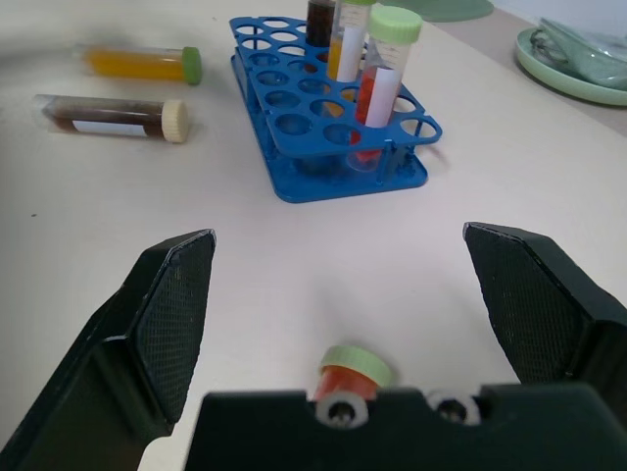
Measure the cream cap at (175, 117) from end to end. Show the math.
True size ~ 3.1 cm
Opposite edges: (175, 100), (175, 141)
Size in pixels = 141 - 100 = 41 px
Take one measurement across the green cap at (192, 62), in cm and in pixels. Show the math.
True size ~ 3.3 cm
Opposite edges: (192, 47), (192, 83)
Size in pixels = 83 - 47 = 36 px
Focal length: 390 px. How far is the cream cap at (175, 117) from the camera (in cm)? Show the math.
Distance from the camera = focal length * true size / size in pixels = 390 * 3.1 / 41 = 29.5 cm
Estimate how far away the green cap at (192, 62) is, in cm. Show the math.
Distance from the camera = focal length * true size / size in pixels = 390 * 3.3 / 36 = 35.8 cm
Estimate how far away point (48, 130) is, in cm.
31.0
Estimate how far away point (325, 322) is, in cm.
22.4
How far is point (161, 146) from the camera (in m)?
0.311
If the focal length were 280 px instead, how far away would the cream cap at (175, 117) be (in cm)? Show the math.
Distance from the camera = focal length * true size / size in pixels = 280 * 3.1 / 41 = 21.2 cm
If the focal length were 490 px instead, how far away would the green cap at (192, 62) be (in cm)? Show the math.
Distance from the camera = focal length * true size / size in pixels = 490 * 3.3 / 36 = 44.9 cm
